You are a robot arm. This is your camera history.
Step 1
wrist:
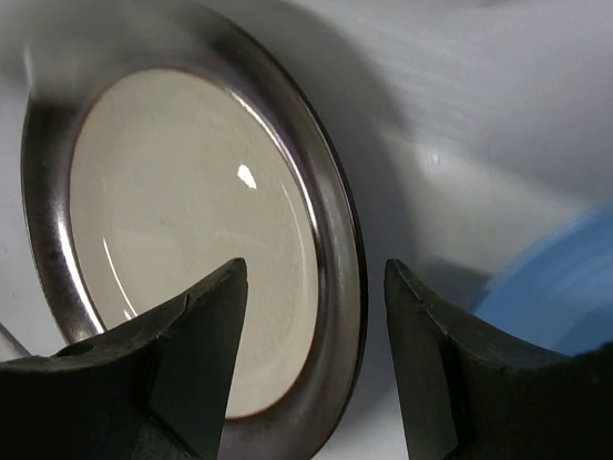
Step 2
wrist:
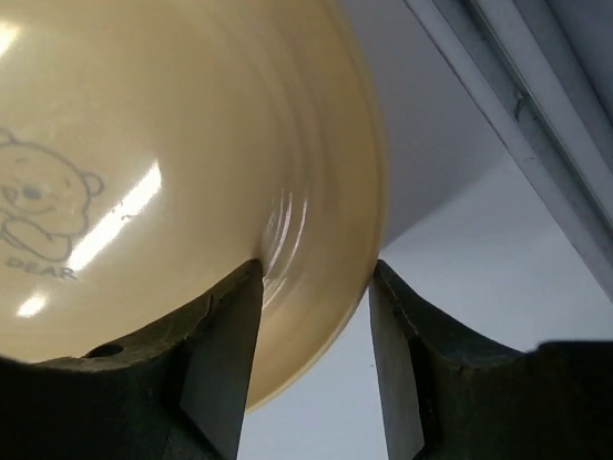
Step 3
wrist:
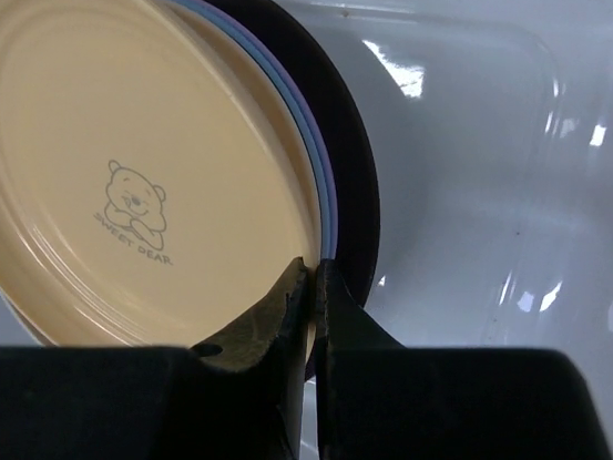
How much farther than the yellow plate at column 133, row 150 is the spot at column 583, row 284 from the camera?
approximately 33 mm
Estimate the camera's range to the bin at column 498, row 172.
approximately 210 mm
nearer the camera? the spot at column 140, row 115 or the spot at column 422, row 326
the spot at column 140, row 115
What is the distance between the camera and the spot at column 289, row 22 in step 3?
approximately 170 mm
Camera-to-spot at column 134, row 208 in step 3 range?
approximately 189 mm
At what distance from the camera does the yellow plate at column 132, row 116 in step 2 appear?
approximately 126 mm
